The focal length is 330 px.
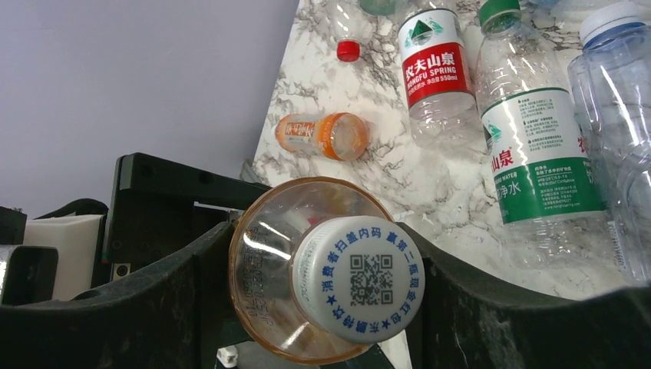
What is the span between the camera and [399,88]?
1.392 ft

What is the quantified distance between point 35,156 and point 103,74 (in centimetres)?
19.6

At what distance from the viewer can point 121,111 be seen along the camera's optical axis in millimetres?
639

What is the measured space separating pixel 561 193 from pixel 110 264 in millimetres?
279

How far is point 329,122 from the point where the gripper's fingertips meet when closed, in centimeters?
30.7

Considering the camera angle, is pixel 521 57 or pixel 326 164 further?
pixel 326 164

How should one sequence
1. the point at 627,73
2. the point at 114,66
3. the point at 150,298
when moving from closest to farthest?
the point at 150,298 < the point at 627,73 < the point at 114,66

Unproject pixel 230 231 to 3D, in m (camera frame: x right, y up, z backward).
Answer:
(-0.039, -0.018, -0.132)

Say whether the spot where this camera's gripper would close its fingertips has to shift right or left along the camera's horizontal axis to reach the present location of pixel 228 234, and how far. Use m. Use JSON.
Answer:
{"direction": "left", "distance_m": 0.032}

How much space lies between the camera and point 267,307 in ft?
0.32

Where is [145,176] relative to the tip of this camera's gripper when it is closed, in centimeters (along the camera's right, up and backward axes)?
(-9.3, 2.4, -3.2)

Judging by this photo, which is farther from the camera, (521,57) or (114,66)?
(114,66)

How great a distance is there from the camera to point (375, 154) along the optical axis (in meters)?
0.45

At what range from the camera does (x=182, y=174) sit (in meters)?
0.19

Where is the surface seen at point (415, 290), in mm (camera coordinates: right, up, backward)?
(22, -26, -84)

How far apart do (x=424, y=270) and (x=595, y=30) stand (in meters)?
0.24

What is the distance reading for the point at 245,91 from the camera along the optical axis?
73.5cm

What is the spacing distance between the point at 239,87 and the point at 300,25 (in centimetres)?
18.6

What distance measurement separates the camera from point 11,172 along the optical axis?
0.59 metres

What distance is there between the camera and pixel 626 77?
20.7 centimetres

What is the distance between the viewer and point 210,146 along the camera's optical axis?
0.76 m

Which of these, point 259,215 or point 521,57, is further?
point 521,57

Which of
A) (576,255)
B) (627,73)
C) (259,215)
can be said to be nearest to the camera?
(259,215)

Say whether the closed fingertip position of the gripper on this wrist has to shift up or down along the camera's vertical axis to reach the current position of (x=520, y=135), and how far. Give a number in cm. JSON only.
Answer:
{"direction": "up", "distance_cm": 5.5}

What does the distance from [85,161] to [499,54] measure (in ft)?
2.37

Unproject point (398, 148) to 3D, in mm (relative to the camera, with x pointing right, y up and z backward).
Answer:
(88, 48, -419)
